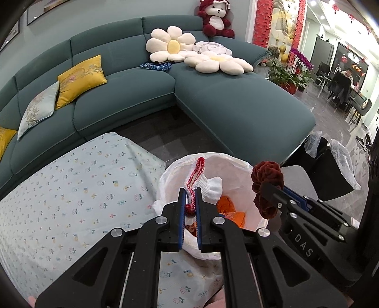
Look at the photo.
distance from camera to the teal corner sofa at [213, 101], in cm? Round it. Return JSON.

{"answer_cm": 67}

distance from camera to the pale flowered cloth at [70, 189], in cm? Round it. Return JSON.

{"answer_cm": 31}

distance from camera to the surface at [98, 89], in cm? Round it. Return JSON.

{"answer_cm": 74}

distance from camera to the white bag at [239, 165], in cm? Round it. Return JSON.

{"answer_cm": 36}

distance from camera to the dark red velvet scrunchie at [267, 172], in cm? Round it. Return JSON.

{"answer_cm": 15}

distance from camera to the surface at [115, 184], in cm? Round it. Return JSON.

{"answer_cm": 33}

